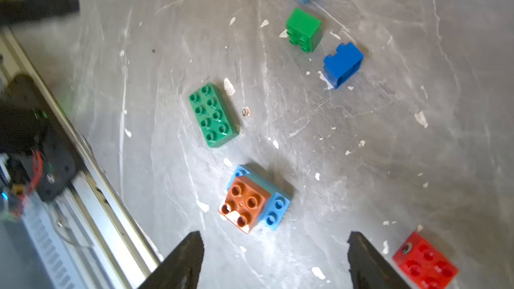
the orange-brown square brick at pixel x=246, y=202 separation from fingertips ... 9.4 cm
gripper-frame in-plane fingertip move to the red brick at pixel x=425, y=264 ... Right 12.7 cm; down 8.6 cm
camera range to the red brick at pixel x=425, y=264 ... 17.3 cm
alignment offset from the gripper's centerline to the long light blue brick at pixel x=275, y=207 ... Right 0.4 cm; down 6.9 cm
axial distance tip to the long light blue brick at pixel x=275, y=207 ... 8.4 cm
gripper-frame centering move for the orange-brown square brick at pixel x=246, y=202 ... Left 2.3 cm; down 5.2 cm
